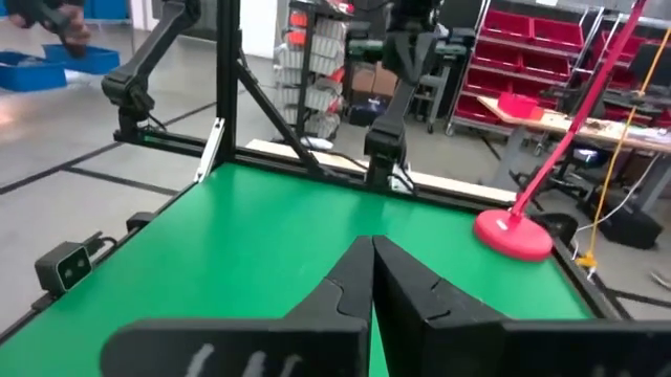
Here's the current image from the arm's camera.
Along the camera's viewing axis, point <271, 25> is 5.070 meters out.
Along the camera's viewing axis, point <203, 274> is 0.472 meters out.
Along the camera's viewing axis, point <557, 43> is 3.703 meters out.
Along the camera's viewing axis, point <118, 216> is 1.961 meters out.
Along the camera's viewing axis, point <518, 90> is 3.967 meters out.
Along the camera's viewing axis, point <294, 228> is 0.603 meters out.
